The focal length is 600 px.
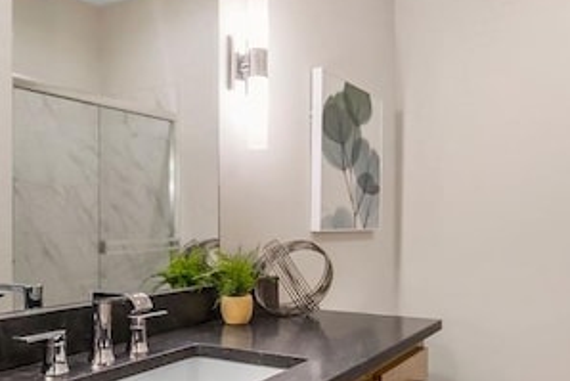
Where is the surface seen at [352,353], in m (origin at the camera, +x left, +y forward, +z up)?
(-0.14, 1.26, -0.35)

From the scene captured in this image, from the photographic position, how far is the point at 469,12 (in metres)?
2.86

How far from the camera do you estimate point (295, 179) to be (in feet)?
7.15

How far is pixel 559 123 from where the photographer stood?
262cm

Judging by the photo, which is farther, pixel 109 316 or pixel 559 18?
pixel 559 18

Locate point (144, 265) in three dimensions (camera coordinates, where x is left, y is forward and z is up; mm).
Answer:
(370, 1567, -199)

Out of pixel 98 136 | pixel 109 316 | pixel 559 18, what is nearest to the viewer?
pixel 109 316

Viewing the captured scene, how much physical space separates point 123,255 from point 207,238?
0.31 metres

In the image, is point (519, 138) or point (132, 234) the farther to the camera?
point (519, 138)

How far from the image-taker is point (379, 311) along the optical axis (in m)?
2.71

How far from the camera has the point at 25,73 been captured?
1.27 metres

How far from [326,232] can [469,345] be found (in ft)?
3.33

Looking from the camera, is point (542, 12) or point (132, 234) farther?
point (542, 12)

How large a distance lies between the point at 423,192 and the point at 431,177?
82 mm

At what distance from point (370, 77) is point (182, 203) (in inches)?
53.8

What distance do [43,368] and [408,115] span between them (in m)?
2.25

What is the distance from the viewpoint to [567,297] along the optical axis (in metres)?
2.57

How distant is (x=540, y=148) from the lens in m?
2.66

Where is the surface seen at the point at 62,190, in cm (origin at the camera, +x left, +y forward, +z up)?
(50, 134, 0)

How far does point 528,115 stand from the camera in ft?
8.81

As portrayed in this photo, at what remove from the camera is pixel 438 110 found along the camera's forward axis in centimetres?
289

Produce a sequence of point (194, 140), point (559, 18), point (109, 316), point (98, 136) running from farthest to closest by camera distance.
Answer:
point (559, 18) → point (194, 140) → point (98, 136) → point (109, 316)

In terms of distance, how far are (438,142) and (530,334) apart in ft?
3.20
